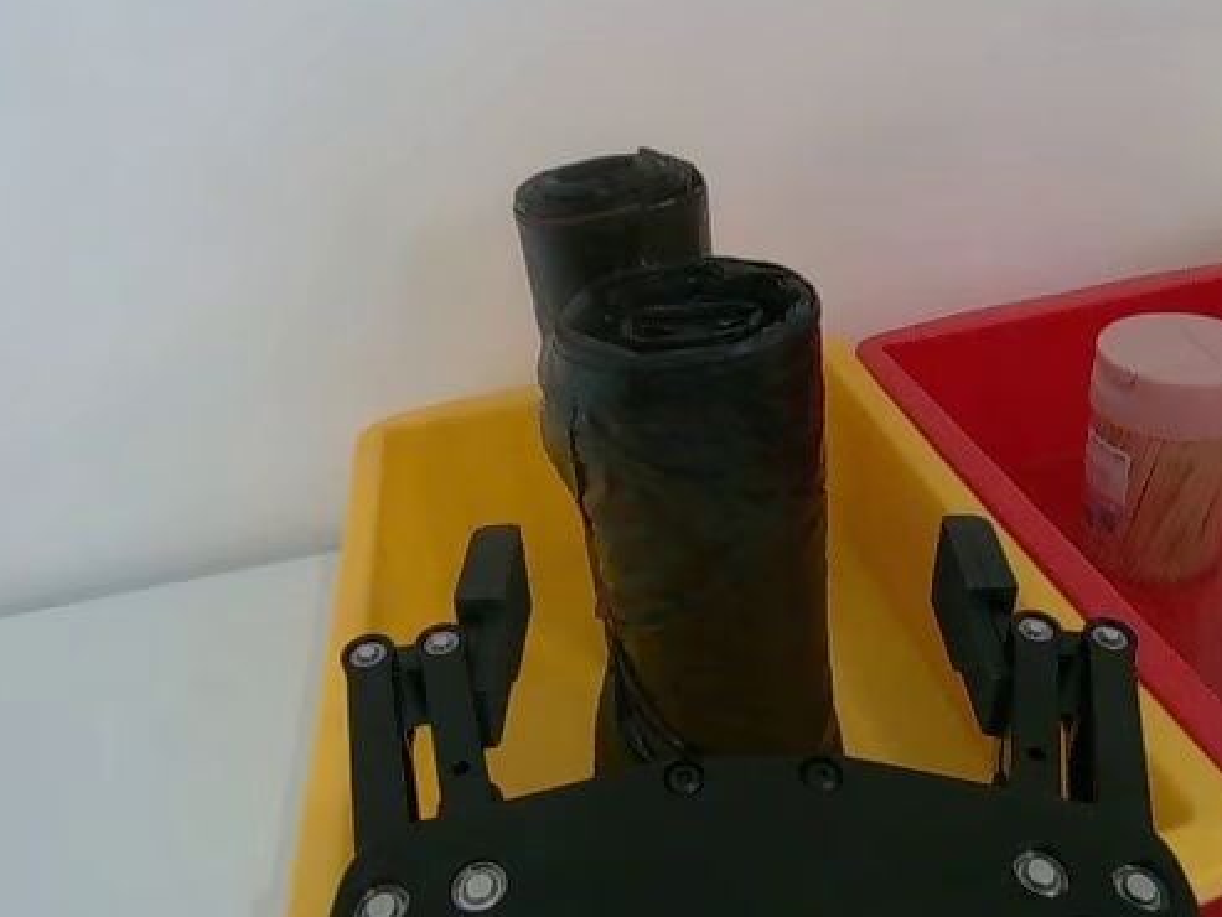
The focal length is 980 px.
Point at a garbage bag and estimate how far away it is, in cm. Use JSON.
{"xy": [680, 372], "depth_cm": 15.9}
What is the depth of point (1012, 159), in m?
0.398
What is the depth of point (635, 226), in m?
0.245
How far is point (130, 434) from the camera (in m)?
0.373
